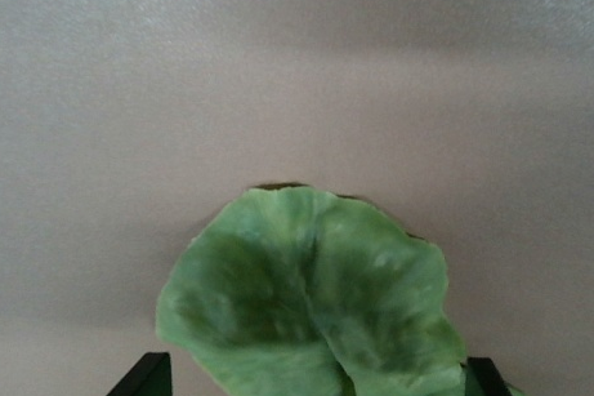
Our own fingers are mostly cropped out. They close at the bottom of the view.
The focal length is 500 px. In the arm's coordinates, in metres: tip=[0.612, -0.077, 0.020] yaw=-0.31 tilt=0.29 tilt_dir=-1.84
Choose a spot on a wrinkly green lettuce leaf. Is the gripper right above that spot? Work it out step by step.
Wrinkly green lettuce leaf: pixel (302, 299)
Where the gripper would land: (320, 359)
Gap right in the image: about -0.005 m
Gap up in the image: about 0.025 m
Image right, in the arm's axes = (cos(yaw), sin(yaw)) = (cos(-0.31), sin(-0.31)) = (0.952, -0.305)
Image up, in the arm's axes = (-sin(yaw), cos(yaw)) = (0.305, 0.952)
Move = gap right * image right + gap up * image up = -0.005 * (0.952, -0.305) + 0.025 * (0.305, 0.952) = (0.003, 0.025) m
Target = tip + move = (0.612, -0.077) + (0.003, 0.025) = (0.615, -0.052) m
Distance to move = sqrt(0.003^2 + 0.025^2) = 0.025 m
Lined up (within 0.02 m)? 0.025 >= 0.02, so no
